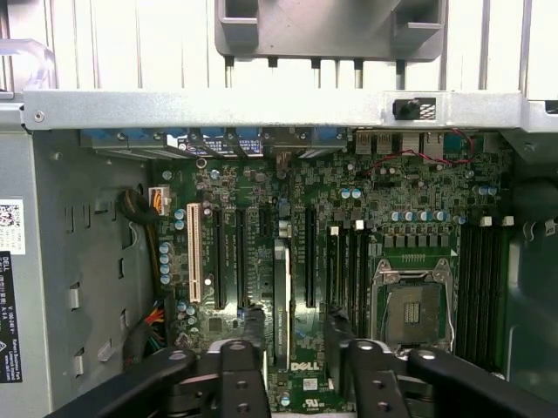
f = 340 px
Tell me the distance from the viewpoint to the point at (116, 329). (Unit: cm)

23.8 centimeters or so.

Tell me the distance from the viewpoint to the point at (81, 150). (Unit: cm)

19.4 centimeters or so.

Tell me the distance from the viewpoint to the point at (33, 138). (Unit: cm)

15.4 centimeters or so.

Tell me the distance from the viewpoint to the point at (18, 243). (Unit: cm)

15.8 centimeters or so.

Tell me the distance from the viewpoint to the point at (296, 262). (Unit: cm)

31.0 centimeters or so.

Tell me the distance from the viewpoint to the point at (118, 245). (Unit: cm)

24.3 centimeters or so.

